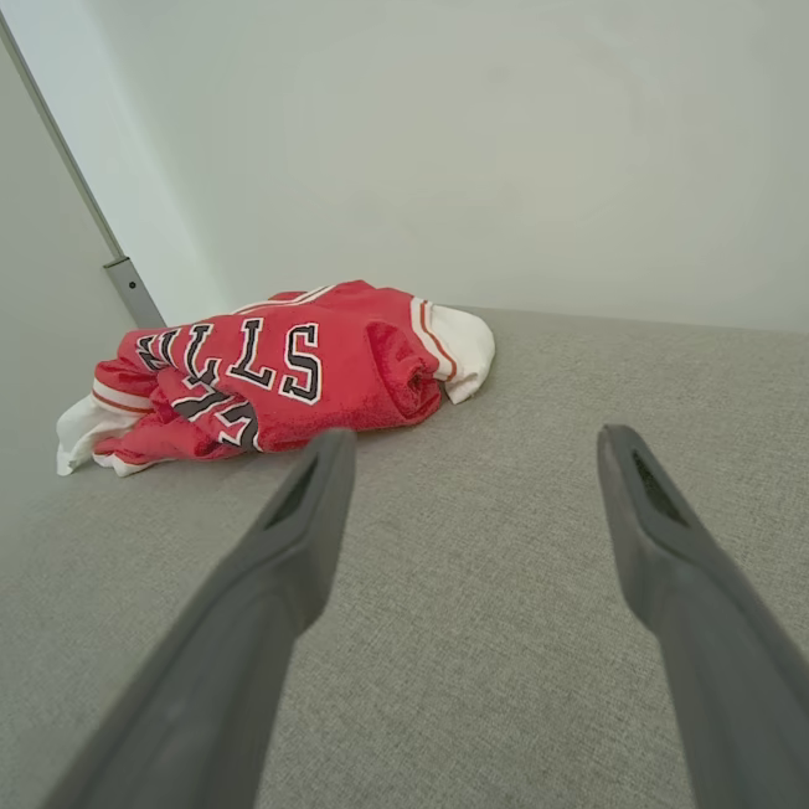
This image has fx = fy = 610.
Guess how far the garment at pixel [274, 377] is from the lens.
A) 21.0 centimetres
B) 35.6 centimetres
B
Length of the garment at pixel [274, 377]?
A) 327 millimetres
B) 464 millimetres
A
